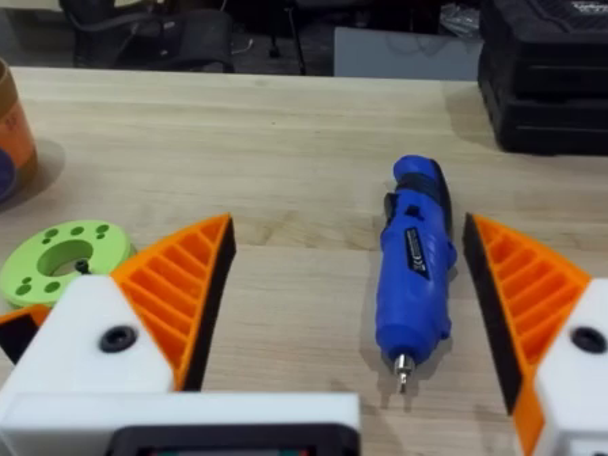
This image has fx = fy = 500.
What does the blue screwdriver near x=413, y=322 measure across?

4.6 cm

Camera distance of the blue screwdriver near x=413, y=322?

About 30.0 cm.

